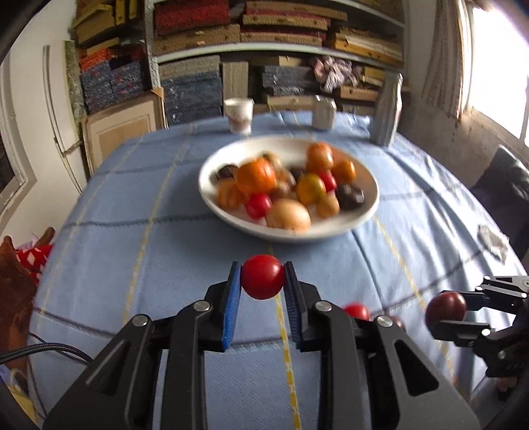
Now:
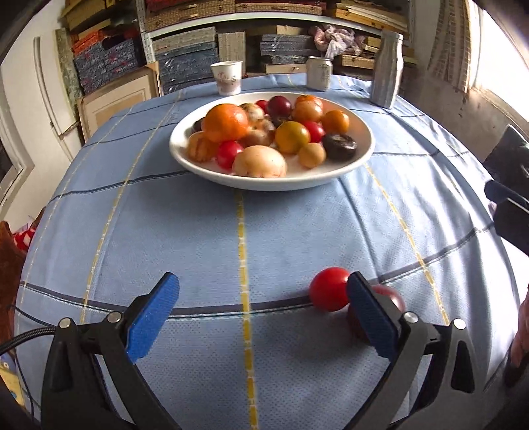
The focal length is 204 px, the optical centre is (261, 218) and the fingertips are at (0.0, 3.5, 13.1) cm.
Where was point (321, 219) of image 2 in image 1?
[338, 263]
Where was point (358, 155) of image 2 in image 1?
[366, 205]
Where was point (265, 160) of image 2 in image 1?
[295, 216]
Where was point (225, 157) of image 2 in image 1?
[256, 208]
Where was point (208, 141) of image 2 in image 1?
[238, 191]
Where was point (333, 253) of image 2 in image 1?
[349, 291]
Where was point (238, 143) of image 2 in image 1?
[267, 195]
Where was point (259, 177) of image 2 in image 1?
[290, 231]
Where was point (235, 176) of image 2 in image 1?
[266, 227]
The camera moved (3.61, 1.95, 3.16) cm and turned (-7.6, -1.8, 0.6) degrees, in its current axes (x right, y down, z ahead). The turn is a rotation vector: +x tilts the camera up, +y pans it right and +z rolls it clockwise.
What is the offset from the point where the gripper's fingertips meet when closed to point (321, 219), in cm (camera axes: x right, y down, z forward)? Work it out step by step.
Same point in image 1: (338, 263)
Lens distortion: too large to triangulate
Estimated depth ≈ 17.7 cm
Right of the camera ≈ 5.4 cm
Down from the camera ≈ 0.1 cm
Offset = (right, down, depth) - fingertips = (5.4, 0.1, 17.7) - (0.0, 3.5, 13.1) = (5.4, -3.4, 4.6) cm
Between the fingers? no
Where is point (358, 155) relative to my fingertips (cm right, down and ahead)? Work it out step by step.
Same point in image 1: (366, 205)
Lens distortion: too large to triangulate
Estimated depth ≈ 19.7 cm
Right of the camera ≈ 10.6 cm
Down from the camera ≈ -6.8 cm
Offset = (right, down, depth) - fingertips = (10.6, -6.8, 19.7) - (0.0, 3.5, 13.1) = (10.6, -10.3, 6.6) cm
Between the fingers? no
